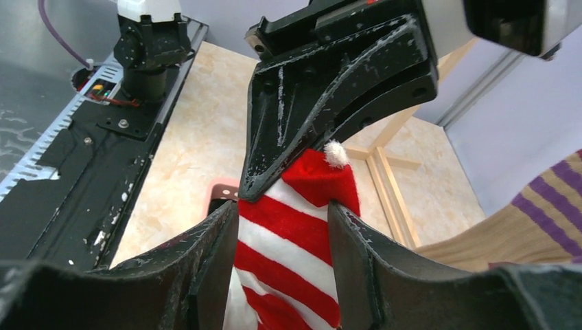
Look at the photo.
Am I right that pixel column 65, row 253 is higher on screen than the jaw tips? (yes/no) no
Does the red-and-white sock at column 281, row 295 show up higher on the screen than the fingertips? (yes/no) no
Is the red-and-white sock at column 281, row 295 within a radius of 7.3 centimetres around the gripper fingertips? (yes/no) yes
